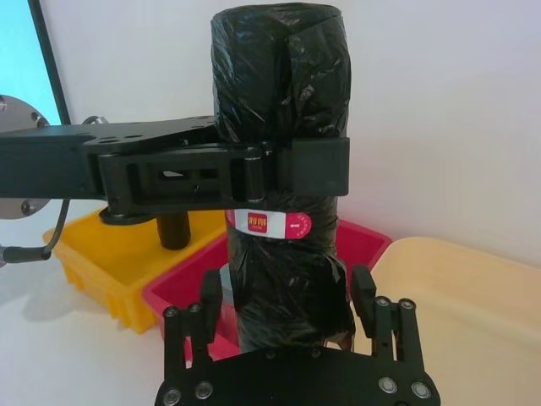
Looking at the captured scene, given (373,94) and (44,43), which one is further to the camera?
(44,43)

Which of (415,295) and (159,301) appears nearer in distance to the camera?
(159,301)

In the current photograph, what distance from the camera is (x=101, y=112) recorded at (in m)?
0.768

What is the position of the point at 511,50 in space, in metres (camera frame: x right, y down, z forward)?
(0.235, -0.148, 0.322)

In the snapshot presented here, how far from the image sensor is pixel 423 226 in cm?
43.7

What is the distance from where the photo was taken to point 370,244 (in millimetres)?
420

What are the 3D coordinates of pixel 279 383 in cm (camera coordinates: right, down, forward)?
(0.3, 5.6, 10.2)

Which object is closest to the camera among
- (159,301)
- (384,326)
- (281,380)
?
(281,380)

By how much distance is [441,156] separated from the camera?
1.289ft

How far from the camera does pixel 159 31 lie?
57.2 cm

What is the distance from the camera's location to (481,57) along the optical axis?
0.337 meters

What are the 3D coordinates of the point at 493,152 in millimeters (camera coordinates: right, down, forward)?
(243, -54, 362)

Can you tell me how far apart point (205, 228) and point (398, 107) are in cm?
33.9

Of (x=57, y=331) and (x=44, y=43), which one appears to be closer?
(x=57, y=331)

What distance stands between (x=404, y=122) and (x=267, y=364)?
36.7 cm

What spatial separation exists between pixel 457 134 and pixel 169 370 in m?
0.382

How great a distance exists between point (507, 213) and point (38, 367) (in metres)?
0.526

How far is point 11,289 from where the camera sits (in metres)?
0.423

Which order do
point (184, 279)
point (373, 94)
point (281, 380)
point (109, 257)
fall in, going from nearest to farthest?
point (281, 380)
point (184, 279)
point (373, 94)
point (109, 257)

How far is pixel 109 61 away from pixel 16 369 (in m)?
0.583

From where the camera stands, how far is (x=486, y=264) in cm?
37.6

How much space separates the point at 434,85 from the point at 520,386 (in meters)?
0.317

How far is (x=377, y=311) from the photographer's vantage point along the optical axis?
5.65 inches
